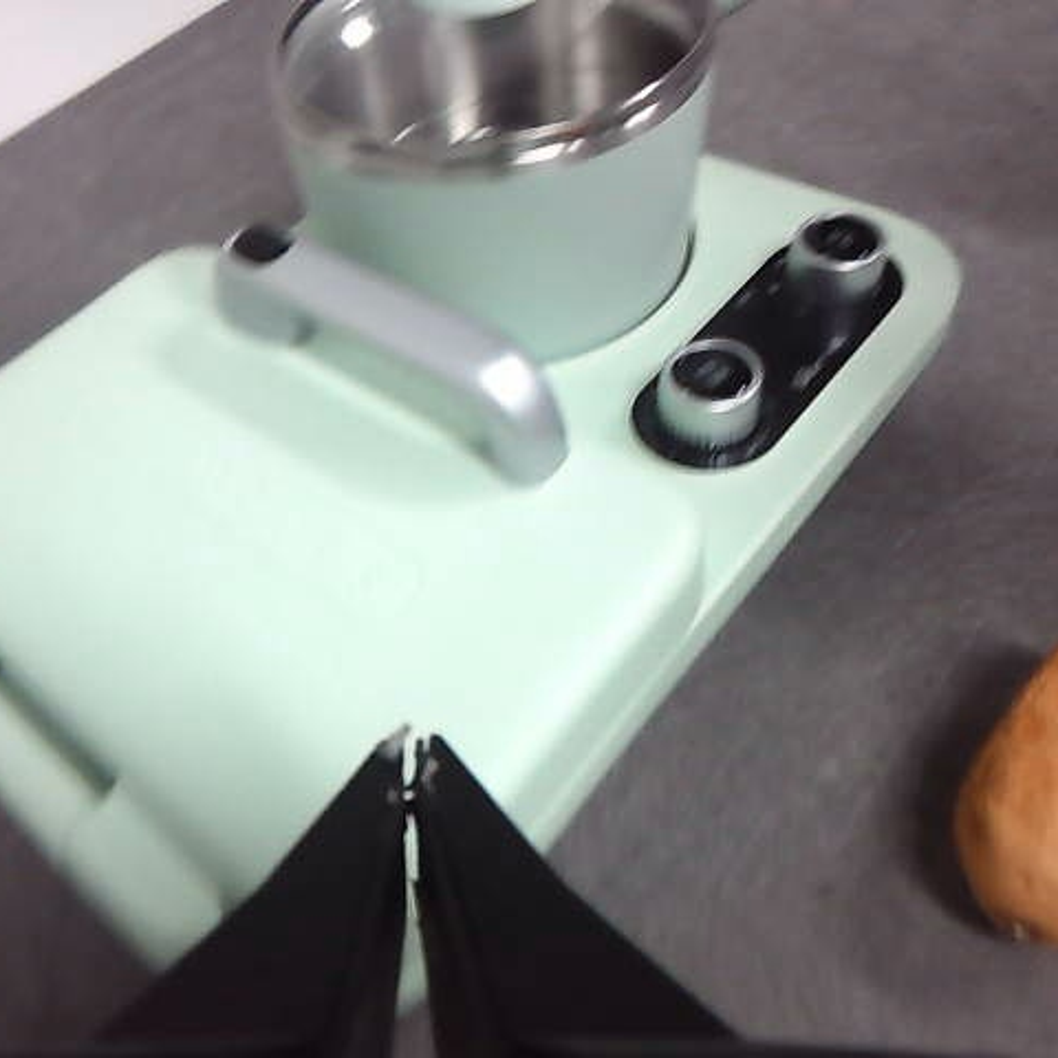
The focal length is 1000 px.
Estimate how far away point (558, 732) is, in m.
0.258
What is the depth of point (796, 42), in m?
0.592
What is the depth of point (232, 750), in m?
0.264
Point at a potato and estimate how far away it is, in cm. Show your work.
Position in the image: (1028, 803)
Endpoints: (1027, 686), (1027, 937)
Apparent size = 937 - 686 = 251 px
Physical size ≈ 7.0 cm
Distance = focal length * physical size / apparent size = 1000 * 7.0 / 251 = 27.9 cm
